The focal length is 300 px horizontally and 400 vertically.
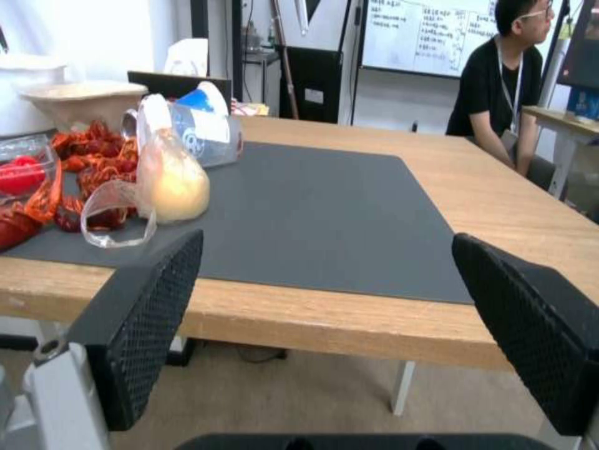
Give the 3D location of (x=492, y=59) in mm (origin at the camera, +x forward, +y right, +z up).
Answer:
(1531, 987, 642)

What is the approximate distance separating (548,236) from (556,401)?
0.38 m

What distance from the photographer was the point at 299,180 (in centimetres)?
47.2

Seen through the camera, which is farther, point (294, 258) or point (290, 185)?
point (290, 185)

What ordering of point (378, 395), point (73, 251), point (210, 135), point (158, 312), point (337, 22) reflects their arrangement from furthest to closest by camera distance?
1. point (337, 22)
2. point (378, 395)
3. point (210, 135)
4. point (73, 251)
5. point (158, 312)

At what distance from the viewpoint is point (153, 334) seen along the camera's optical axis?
0.286 feet

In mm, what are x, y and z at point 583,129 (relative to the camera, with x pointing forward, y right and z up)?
(1029, 977, 251)

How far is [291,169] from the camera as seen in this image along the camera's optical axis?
51.2 cm

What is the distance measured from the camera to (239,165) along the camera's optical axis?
497mm

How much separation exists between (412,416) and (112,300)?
115.2 cm

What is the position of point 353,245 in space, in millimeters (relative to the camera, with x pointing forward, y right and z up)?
(325, 57, -15)

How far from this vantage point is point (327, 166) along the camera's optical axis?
537mm

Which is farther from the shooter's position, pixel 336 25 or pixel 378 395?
pixel 336 25

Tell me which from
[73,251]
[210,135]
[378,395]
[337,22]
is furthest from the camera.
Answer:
[337,22]

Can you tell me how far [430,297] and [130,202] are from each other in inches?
11.78

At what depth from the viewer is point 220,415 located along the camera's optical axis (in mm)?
980

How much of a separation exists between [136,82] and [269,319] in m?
0.64

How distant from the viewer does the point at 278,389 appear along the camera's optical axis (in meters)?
1.07

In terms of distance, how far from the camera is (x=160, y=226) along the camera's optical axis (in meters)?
0.32

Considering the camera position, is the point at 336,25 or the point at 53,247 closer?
the point at 53,247

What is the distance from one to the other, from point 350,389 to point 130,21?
1.08 m

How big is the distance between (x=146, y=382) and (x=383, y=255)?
0.860 ft

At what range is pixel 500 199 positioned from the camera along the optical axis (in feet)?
1.49
